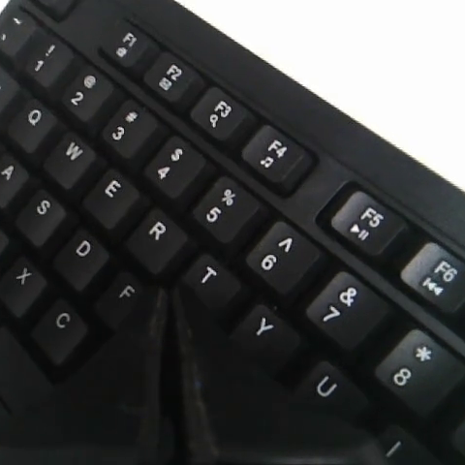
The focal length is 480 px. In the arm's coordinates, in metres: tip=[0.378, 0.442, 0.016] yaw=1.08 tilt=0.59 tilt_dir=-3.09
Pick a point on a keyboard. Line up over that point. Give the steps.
Keyboard: pixel (110, 154)
Spot straight below the gripper: (176, 344)
Gap right in the picture ≈ -0.023 m
Gap up in the picture ≈ 0.054 m
Picture right, in the arm's axes = (cos(yaw), sin(yaw)) = (cos(1.08), sin(1.08)) = (0.471, 0.882)
Picture up, in the arm's axes = (-sin(yaw), cos(yaw)) = (-0.882, 0.471)
Move = gap right × picture right + gap up × picture up = -0.023 × (0.471, 0.882) + 0.054 × (-0.882, 0.471) = (-0.058, 0.005) m
Target = tip + move = (0.378, 0.442) + (-0.058, 0.005) = (0.320, 0.447) m
Length of the move = √((-0.058)² + 0.005²) = 0.058 m
Lined up already (within 0.02 m)? 0.058 ≥ 0.02, so no
